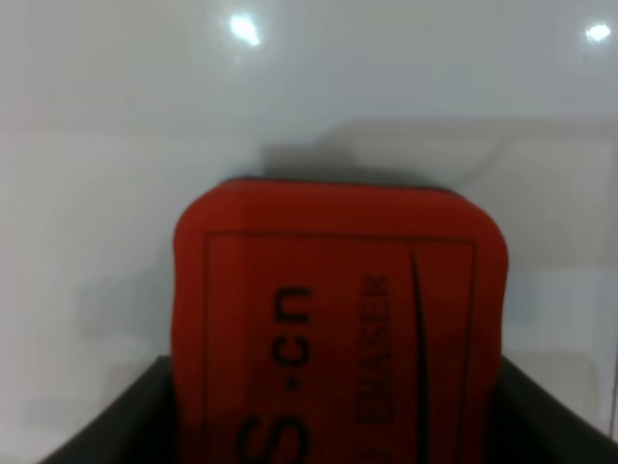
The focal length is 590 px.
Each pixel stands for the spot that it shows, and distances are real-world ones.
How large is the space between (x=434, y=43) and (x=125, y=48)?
6.7 centimetres

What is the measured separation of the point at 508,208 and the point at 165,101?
0.081 meters

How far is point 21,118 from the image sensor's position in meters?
0.128

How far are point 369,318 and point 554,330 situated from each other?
0.069 meters

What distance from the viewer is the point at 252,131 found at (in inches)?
5.17

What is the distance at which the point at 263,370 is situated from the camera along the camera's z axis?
3.78 inches

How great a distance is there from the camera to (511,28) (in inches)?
5.11

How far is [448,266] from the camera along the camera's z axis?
0.096 meters

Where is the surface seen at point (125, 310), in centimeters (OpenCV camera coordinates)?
(-4.3, 1.8, 13.8)

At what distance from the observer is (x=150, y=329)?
0.139m

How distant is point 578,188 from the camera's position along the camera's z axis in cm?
13.7

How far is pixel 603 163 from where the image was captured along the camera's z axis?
0.448 ft

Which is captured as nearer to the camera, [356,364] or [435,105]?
[356,364]

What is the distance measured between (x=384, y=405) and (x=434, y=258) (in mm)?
25

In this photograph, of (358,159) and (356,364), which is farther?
(358,159)

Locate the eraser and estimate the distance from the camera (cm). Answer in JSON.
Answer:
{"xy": [339, 280], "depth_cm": 9.5}

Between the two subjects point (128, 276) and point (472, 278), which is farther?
point (128, 276)

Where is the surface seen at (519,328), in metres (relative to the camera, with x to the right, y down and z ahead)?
(0.050, 0.023, 0.143)
